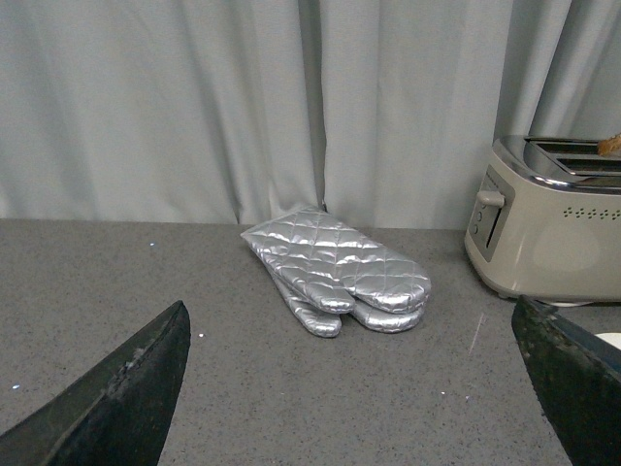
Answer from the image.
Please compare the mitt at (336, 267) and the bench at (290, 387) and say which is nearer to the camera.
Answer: The bench
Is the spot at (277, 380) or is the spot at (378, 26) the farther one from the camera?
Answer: The spot at (378, 26)
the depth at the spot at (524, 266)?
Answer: 19 inches
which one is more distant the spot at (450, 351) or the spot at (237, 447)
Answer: The spot at (450, 351)
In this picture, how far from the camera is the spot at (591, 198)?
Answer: 17 inches
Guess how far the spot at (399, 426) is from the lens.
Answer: 15 inches
